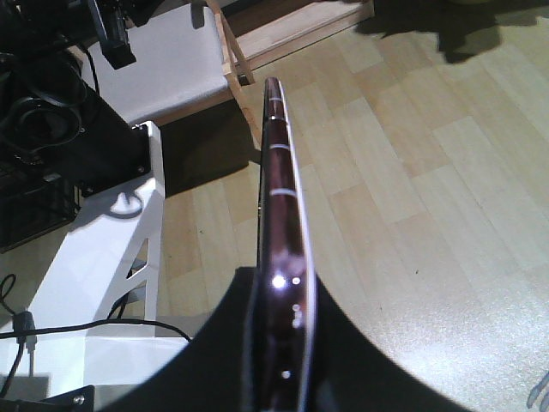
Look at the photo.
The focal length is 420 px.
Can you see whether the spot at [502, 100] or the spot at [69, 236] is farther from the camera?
The spot at [502, 100].
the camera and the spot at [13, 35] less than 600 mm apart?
Yes.
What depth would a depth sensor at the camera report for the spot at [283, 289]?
84 mm.
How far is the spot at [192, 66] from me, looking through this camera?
1164 mm.
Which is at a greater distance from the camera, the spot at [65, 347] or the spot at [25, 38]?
The spot at [65, 347].
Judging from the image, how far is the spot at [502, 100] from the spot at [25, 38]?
1312 mm.
